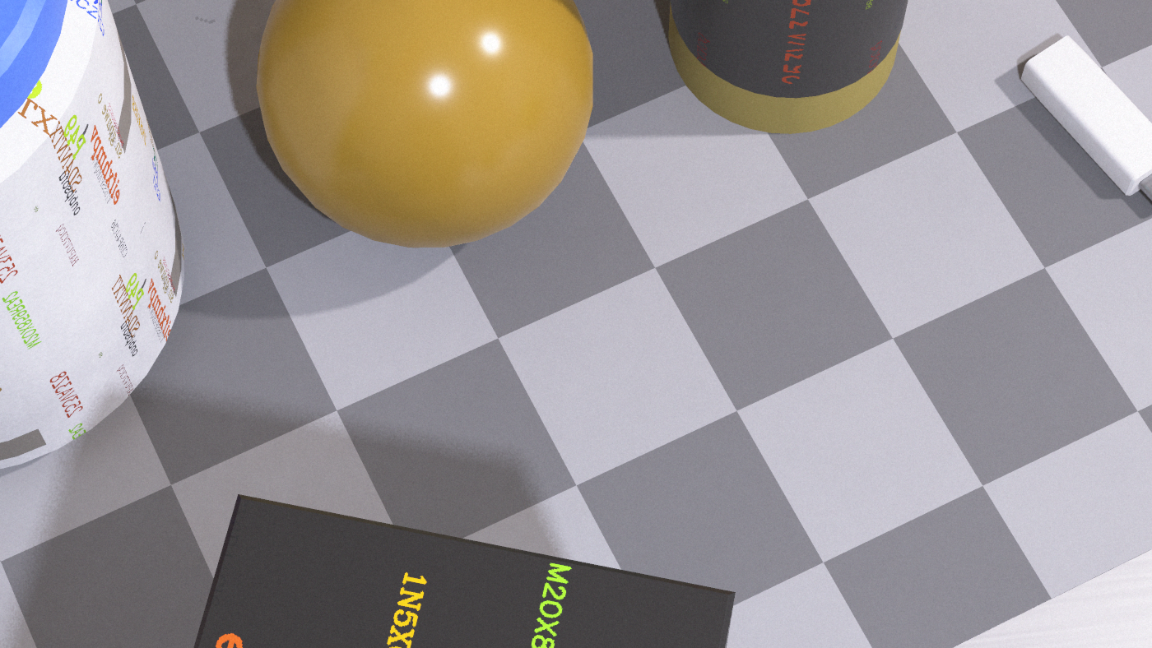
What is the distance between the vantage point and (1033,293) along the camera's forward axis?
49.7 cm

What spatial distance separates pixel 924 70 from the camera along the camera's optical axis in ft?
1.71

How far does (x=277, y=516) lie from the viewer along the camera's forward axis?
321 mm

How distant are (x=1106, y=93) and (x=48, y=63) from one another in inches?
8.91

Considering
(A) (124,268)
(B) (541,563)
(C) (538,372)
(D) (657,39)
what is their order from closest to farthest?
(B) (541,563) < (A) (124,268) < (C) (538,372) < (D) (657,39)

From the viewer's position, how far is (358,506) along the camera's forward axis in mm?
478

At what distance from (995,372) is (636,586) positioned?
190 mm

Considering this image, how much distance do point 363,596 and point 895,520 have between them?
183 millimetres

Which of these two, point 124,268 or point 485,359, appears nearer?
point 124,268

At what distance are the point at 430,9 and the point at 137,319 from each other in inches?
3.28

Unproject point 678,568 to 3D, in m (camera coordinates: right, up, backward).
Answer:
(0.020, -0.048, -0.472)

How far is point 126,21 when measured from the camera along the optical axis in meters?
0.53

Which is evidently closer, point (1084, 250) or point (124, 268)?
point (124, 268)

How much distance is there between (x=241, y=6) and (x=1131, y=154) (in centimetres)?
19.3

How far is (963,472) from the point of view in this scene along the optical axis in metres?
0.48

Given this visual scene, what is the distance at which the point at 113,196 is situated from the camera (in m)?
0.43

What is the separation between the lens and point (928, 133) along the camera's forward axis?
1.683ft

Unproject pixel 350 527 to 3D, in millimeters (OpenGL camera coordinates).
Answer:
(-30, -27, -321)

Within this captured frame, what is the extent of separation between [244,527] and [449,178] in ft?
0.48

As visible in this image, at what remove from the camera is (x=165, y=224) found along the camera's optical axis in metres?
0.47

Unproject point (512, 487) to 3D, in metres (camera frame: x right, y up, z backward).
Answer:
(-0.013, -0.032, -0.479)

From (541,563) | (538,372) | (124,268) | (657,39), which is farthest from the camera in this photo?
(657,39)
